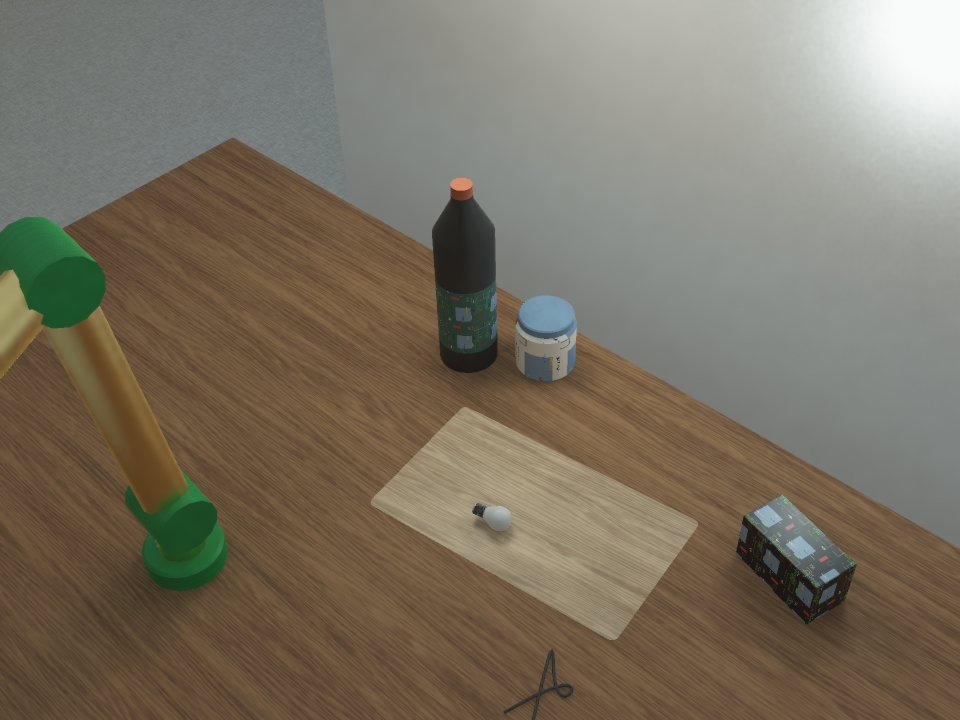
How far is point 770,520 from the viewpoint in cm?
142.8

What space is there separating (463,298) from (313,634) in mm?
510

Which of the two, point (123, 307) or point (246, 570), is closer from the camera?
point (246, 570)

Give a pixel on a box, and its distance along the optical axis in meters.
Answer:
(795, 559), 1.385 meters

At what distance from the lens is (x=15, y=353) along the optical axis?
1092mm

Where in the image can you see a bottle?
(465, 282)

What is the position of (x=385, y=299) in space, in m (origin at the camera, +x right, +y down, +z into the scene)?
(-0.152, -0.097, 1.867)

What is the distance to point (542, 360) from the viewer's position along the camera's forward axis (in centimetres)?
168.6

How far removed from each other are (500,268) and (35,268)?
132.0 centimetres

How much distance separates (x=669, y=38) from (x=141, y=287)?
0.928 meters

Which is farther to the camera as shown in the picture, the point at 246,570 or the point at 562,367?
the point at 562,367

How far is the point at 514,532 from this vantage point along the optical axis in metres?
1.520

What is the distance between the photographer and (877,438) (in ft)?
6.094

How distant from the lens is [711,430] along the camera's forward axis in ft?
5.389

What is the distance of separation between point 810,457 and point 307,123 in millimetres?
1998

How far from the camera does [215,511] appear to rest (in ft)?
4.671

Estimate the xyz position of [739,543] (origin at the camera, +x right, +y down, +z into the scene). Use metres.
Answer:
(0.329, 0.232, 1.469)

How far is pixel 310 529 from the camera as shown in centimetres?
153.3

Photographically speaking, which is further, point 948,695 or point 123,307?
point 123,307
